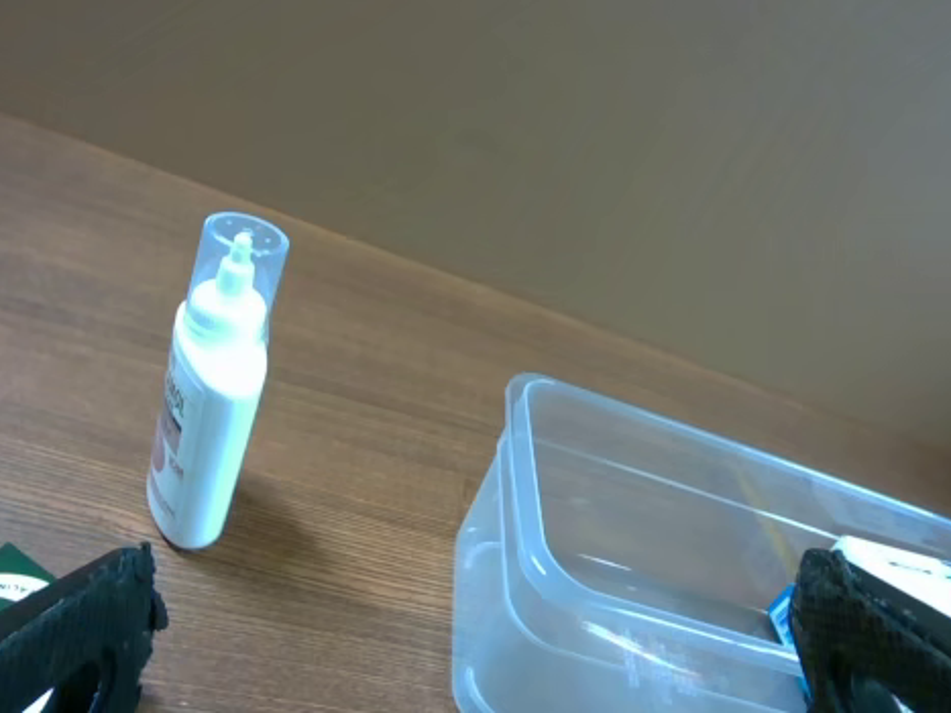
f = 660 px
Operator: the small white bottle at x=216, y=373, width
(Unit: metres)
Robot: 0.034 m.
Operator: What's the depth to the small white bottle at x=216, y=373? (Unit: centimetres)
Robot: 23.5 cm.
